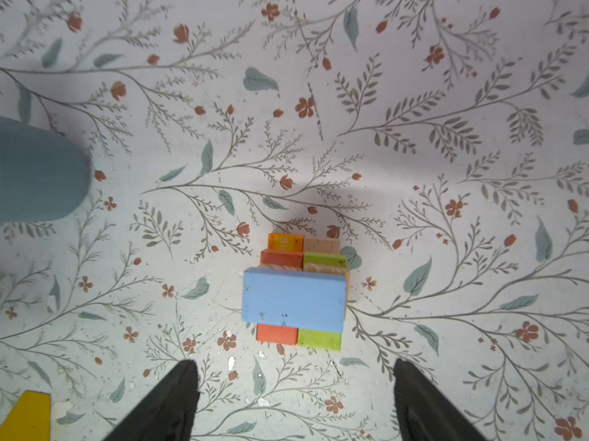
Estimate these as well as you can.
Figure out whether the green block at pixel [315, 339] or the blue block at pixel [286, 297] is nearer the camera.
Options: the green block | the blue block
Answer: the blue block
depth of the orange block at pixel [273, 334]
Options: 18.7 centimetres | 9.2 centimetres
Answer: 18.7 centimetres
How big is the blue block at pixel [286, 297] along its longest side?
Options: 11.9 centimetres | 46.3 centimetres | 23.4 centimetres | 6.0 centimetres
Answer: 6.0 centimetres
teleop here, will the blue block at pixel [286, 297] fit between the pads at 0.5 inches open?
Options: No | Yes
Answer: No
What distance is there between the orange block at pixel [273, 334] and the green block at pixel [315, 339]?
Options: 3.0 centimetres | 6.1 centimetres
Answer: 3.0 centimetres
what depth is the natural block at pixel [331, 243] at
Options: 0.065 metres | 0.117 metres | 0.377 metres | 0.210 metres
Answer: 0.210 metres
